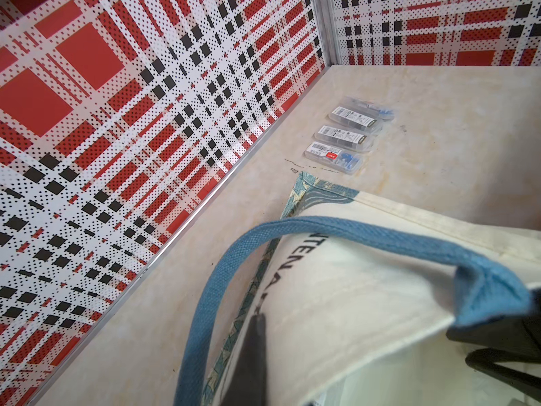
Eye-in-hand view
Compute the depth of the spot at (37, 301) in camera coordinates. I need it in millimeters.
That's 451 mm.

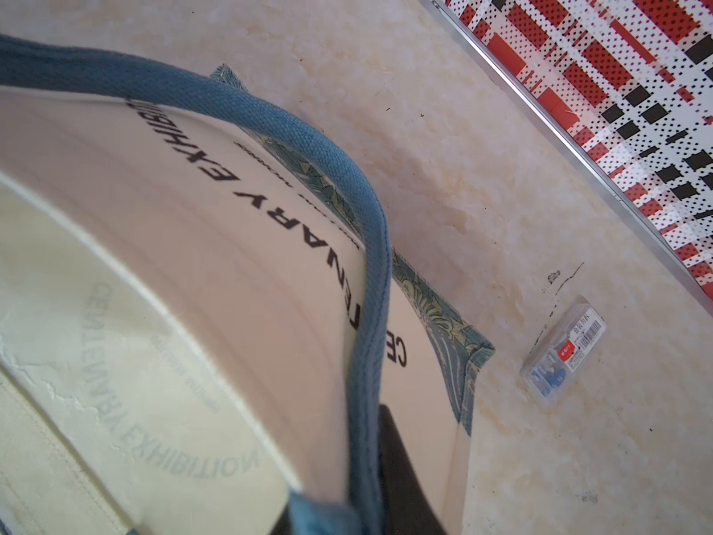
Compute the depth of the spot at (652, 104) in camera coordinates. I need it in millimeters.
That's 384 mm.

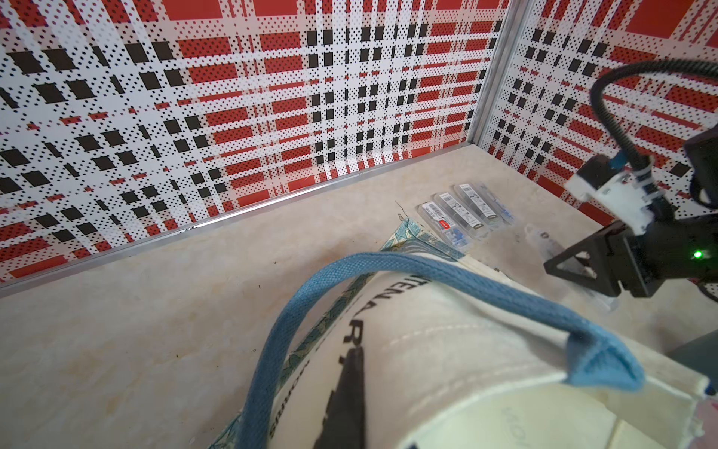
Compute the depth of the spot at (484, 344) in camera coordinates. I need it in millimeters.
That's 84 mm.

